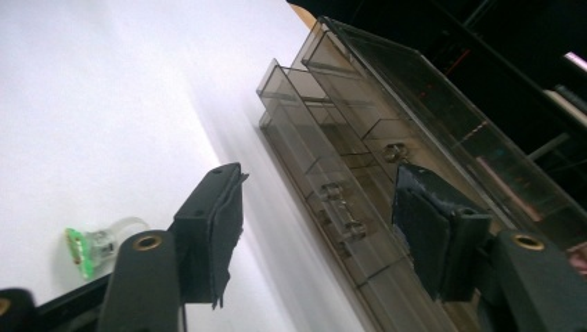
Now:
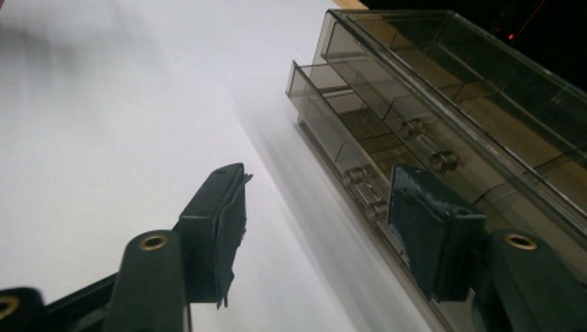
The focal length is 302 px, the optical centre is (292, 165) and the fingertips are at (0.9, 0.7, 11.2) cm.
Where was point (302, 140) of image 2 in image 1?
[262, 144]
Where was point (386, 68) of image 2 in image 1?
[376, 88]
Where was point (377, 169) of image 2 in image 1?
[358, 185]
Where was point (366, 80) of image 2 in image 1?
[342, 98]
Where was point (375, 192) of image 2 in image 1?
[351, 212]
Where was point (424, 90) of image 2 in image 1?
[413, 117]
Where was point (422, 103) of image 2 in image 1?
[409, 128]
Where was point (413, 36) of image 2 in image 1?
[384, 65]
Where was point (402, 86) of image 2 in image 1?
[390, 109]
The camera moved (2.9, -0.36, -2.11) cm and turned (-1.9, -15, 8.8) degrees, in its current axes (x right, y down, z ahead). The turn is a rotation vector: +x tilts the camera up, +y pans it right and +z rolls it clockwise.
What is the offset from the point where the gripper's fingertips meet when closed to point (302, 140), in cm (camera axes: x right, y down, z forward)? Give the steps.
Match in image 1: (262, 144)
Lens distortion: small
With the camera's turn undone = (262, 144) rotated by (1.9, 15, -8.8) degrees = (338, 132)
Parallax in x = 338 − 302 = 36 px
Pixels from centre = 338 − 292 = 46 px
Depth = (focal length × move right − pixels from centre × move ahead) / parallax = (302 × 2.9 − 46 × (-2.11)) / 36 = (875.8 − (-97.06)) / 36 = 972.86 / 36 = 27.0 cm
Right of the camera = (x − centre x) × depth / focal length = (302 − 292) × 27.0 / 302 = 0.9 cm
Down from the camera = (y − centre y) × depth / focal length = (140 − 165) × 27.0 / 302 = -2.2 cm
From the fingertips = (right, down, depth) − fingertips = (0.9, -2.2, 27.0) − (0.9, 0.7, 11.2) = (0.0, -2.9, 15.8) cm
Would the fingertips close on that exact spot? no
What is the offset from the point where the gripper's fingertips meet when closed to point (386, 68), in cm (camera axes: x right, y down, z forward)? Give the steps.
Match in image 1: (376, 88)
Lens distortion: small
With the camera's turn undone = (376, 88) rotated by (1.9, 15, -8.8) degrees = (455, 48)
Parallax in x = 455 − 386 = 69 px
Pixels from centre = 455 − 292 = 163 px
Depth = (focal length × move right − pixels from centre × move ahead) / parallax = (302 × 2.9 − 163 × (-2.11)) / 69 = (875.8 − (-343.93)) / 69 = 1219.73 / 69 = 17.7 cm
Right of the camera = (x − centre x) × depth / focal length = (386 − 292) × 17.7 / 302 = 5.5 cm
Down from the camera = (y − centre y) × depth / focal length = (68 − 165) × 17.7 / 302 = -5.7 cm
From the fingertips = (right, down, depth) − fingertips = (5.5, -5.7, 17.7) − (0.9, 0.7, 11.2) = (4.6, -6.4, 6.5) cm
Would the fingertips close on that exact spot? no
